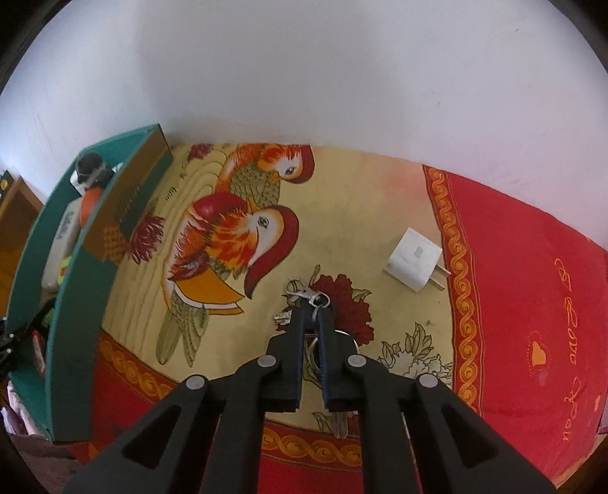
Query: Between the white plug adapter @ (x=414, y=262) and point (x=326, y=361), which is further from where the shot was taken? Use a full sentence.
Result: Between point (x=326, y=361) and the white plug adapter @ (x=414, y=262), the one lying at greater depth is the white plug adapter @ (x=414, y=262).
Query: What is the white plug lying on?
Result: The white plug is lying on a patterned cloth with a red border.
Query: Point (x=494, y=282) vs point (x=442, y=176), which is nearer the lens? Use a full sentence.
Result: Of point (x=442, y=176) and point (x=494, y=282), the one nearer the lens is point (x=494, y=282).
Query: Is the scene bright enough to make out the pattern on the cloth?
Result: Yes, the lighting is bright enough to see the printed birds and flowers clearly.
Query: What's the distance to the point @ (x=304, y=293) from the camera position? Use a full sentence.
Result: From the viewpoint of this photo, the point @ (x=304, y=293) is 143 mm away.
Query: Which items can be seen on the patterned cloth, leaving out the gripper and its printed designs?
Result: A white plug adapter, metal keys or a keyring, and a teal box
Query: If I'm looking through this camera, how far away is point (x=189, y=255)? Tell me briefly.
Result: The z-distance from the camera to point (x=189, y=255) is 156 mm.
